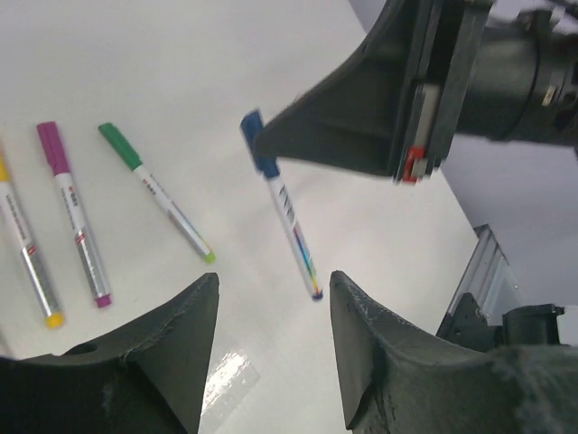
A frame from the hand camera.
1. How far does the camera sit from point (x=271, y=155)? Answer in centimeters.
20.8 centimeters.
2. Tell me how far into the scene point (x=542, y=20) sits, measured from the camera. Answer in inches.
6.6 inches.
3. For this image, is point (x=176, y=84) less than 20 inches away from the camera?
Yes.
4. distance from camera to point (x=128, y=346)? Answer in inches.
3.0 inches.
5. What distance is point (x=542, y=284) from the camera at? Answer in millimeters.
689 millimeters.
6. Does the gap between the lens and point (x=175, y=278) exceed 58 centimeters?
No.
